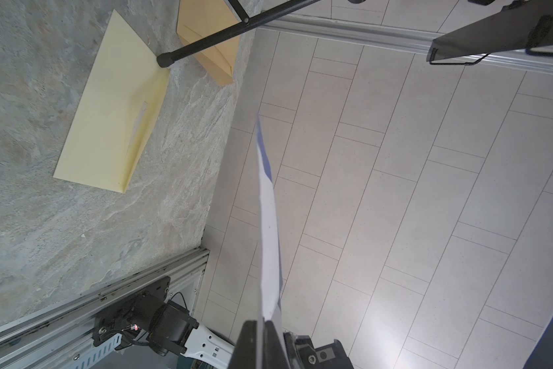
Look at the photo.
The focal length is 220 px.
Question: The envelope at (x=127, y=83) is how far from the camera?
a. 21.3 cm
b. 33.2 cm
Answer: b. 33.2 cm

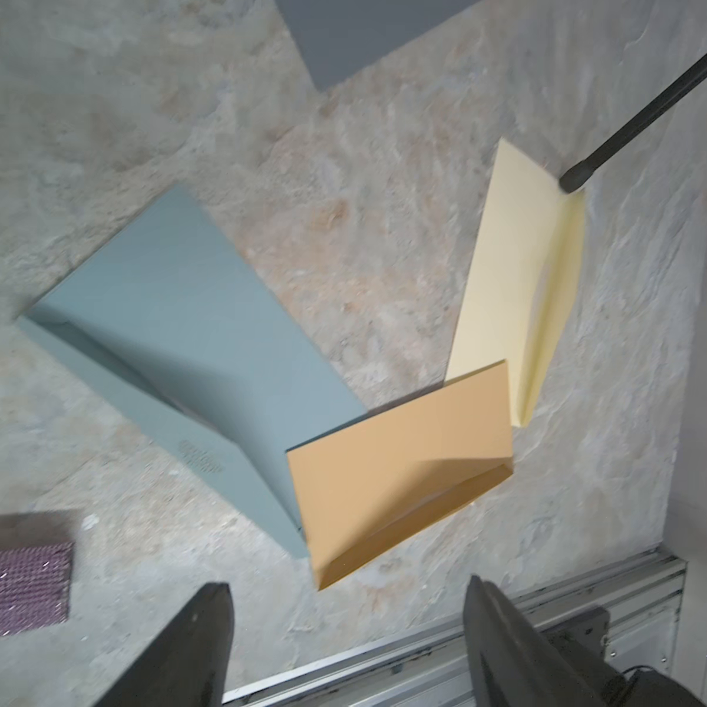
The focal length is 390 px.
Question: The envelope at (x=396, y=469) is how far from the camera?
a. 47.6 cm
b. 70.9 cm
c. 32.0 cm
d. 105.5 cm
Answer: c. 32.0 cm

